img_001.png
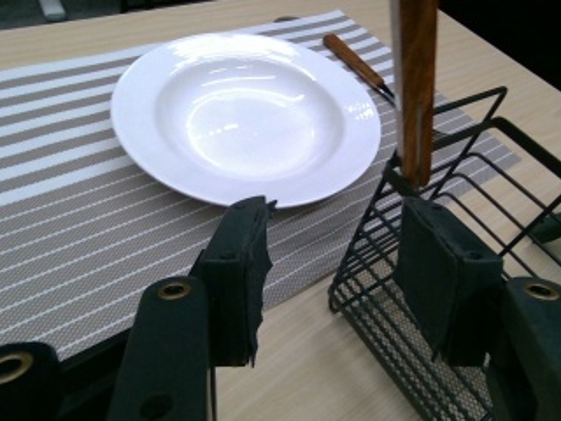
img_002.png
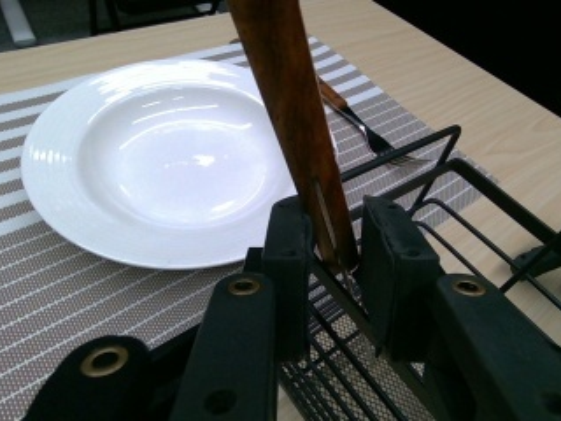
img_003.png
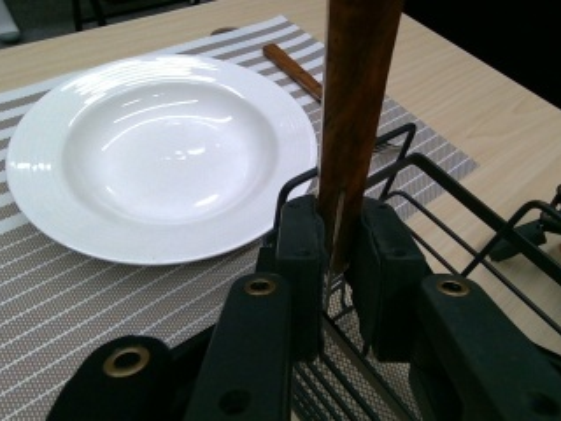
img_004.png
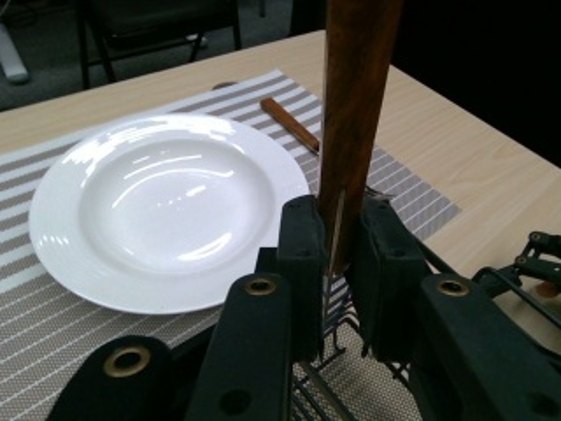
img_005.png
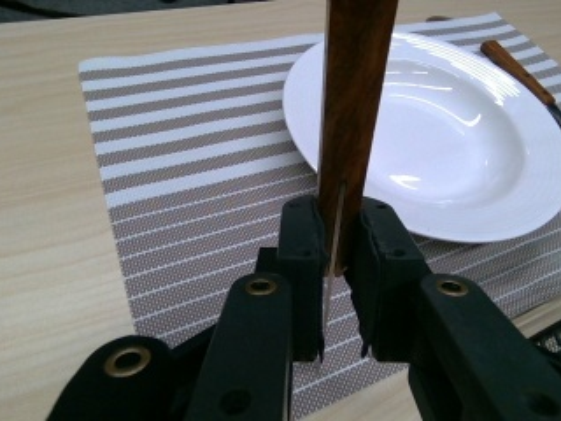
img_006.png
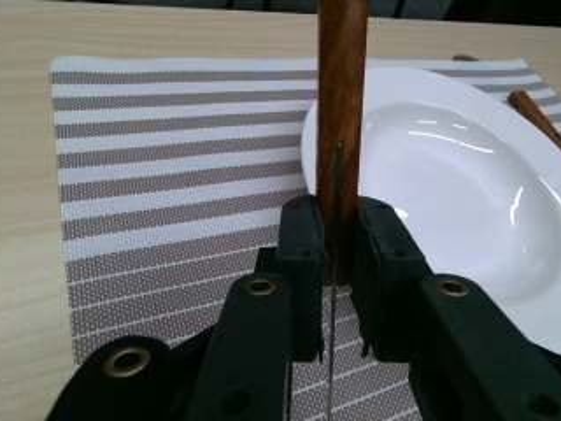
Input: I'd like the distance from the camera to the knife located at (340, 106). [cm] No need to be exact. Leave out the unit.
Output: 9
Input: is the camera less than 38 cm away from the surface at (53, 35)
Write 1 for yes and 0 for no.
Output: 1
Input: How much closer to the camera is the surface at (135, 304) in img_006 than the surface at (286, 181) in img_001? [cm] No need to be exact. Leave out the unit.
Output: 9
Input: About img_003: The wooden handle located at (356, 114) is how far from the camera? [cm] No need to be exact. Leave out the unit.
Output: 7
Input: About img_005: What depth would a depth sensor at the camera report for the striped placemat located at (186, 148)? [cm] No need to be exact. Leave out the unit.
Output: 27
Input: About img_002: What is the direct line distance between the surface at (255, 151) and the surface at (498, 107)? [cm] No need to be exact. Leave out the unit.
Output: 29
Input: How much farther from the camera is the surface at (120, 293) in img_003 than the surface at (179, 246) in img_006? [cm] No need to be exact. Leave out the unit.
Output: 4
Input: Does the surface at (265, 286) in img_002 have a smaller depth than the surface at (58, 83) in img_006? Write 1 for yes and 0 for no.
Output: 1
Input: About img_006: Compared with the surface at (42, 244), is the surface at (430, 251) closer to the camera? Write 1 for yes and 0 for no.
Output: 0
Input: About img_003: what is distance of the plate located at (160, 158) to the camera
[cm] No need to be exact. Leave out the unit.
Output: 30
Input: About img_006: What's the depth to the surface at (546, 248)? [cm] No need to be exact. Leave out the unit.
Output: 23
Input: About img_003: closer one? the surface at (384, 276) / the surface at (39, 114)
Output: surface at (384, 276)
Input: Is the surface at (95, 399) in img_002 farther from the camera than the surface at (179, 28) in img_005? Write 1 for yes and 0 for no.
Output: 0
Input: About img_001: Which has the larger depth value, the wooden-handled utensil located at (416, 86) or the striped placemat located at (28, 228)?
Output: striped placemat
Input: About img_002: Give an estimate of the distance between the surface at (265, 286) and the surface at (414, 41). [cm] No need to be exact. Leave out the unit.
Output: 51
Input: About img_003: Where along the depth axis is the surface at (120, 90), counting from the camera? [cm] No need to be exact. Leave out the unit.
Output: 32
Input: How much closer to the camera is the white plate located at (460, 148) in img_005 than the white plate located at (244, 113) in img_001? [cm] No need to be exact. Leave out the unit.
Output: 5
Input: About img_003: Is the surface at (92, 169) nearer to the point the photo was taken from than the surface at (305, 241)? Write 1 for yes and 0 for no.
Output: 0
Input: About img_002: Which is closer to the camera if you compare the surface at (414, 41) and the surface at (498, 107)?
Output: surface at (498, 107)
